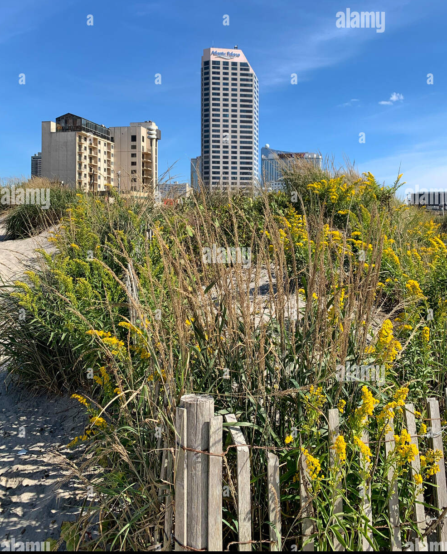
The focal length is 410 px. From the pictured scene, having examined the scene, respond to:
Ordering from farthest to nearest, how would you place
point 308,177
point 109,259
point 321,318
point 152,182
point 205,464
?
point 308,177
point 152,182
point 109,259
point 321,318
point 205,464

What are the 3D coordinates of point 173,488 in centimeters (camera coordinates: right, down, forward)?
(-21, 87, 170)

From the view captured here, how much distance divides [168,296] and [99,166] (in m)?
63.9

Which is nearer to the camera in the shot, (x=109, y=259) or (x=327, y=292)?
(x=327, y=292)

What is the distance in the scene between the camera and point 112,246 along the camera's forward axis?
4333 millimetres

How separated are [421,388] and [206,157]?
52.4 metres

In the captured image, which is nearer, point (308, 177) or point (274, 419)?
point (274, 419)

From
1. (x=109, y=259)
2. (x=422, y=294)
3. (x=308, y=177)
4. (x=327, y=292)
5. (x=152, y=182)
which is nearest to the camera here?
(x=327, y=292)

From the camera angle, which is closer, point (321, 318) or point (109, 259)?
point (321, 318)

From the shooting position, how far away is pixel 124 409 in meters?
1.96

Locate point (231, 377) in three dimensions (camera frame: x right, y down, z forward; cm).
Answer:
(4, 48, 197)

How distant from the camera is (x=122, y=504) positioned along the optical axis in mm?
1801

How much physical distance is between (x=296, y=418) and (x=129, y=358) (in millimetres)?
856

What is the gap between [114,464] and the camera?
2.10 m

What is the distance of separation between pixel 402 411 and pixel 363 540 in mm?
716

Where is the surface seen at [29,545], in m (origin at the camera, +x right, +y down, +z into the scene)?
(-1.04, 1.44, 2.21)

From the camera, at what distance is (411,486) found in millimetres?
2003

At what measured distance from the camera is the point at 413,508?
203 cm

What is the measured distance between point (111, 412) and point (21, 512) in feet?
2.51

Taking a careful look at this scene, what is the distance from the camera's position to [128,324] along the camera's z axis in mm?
2172

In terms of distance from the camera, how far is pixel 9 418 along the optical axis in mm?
3550

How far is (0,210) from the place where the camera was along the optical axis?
15295mm

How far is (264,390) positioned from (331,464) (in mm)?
420
